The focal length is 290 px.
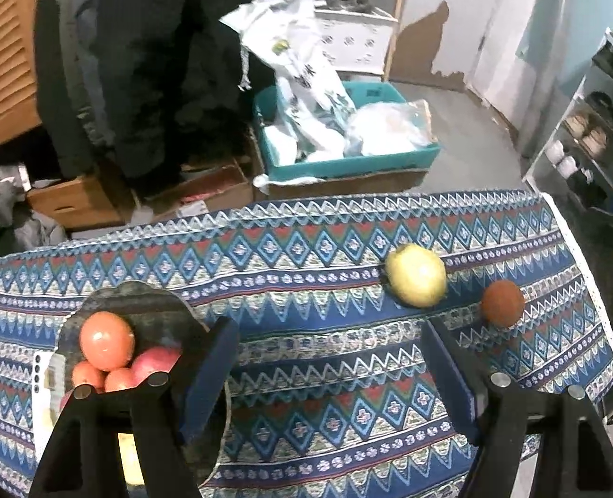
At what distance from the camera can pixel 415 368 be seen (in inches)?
11.54

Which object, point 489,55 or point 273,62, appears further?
point 489,55

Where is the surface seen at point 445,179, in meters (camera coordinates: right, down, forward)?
(0.533, -0.266, 1.004)

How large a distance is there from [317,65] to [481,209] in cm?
43.1

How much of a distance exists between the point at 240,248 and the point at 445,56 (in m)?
1.74

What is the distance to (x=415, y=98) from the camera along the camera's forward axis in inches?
53.47

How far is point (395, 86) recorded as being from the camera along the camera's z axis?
55.57 inches

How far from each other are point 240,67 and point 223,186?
35.3cm

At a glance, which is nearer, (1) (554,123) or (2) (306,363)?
(2) (306,363)

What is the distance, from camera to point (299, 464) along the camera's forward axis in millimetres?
216

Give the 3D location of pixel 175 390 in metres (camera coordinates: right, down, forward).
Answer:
(-0.038, 0.040, 0.070)

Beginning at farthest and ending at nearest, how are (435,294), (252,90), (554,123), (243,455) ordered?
(554,123), (252,90), (435,294), (243,455)

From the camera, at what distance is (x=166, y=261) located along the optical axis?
33.8 cm

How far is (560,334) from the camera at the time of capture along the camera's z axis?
0.30m

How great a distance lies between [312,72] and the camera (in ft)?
1.69

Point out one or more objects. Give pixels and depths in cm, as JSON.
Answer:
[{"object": "dark bowl", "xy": [150, 306], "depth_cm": 30.6}, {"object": "red apple", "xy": [155, 361], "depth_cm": 22.7}, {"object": "yellow apple", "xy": [416, 275], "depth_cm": 29.9}, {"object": "orange", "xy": [502, 304], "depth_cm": 29.7}]

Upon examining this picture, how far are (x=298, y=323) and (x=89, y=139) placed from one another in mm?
544

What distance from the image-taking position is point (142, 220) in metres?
0.80
